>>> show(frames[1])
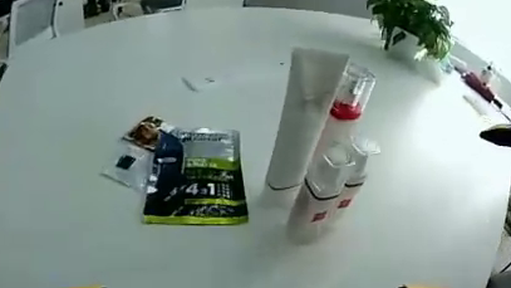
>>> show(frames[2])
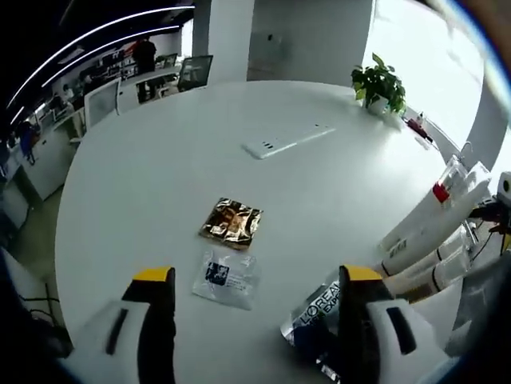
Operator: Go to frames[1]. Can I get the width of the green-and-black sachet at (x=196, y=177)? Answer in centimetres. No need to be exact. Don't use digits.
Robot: Twelve centimetres.
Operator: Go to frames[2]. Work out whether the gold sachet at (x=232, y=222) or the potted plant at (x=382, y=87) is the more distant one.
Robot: The potted plant.
